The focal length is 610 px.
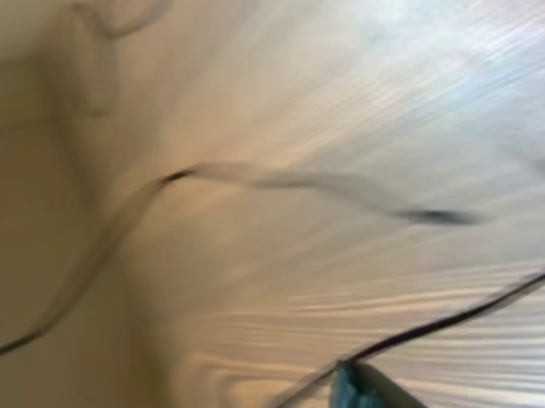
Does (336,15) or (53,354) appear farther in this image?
(53,354)

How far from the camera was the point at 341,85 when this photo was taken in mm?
496

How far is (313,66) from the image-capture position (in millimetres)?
511

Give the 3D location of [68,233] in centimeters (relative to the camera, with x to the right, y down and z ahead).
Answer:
(-33.2, 4.8, 95.5)

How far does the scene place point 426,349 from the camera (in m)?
0.527

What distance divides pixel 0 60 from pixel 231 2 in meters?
0.563

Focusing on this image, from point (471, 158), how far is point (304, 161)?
0.533ft

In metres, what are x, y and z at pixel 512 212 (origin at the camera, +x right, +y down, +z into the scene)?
(0.151, 0.004, 0.425)

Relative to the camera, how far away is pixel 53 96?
3.209ft

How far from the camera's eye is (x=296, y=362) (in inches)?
26.69

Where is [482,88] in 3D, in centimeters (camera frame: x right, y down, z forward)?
(13.0, -7.4, 40.9)

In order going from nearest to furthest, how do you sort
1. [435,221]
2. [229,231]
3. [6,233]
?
1. [435,221]
2. [229,231]
3. [6,233]

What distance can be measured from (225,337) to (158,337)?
0.217 metres

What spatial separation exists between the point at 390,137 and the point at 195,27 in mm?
251

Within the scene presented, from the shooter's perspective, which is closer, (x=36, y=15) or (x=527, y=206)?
(x=527, y=206)

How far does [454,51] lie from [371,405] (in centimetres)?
36.5

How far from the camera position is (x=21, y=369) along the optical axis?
87.7cm

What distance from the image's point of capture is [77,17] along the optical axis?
2.666 feet

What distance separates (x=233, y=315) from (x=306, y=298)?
156 millimetres

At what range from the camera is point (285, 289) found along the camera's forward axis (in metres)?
0.650

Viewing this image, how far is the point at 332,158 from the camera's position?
0.531m

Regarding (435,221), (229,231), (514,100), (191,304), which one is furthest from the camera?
(191,304)
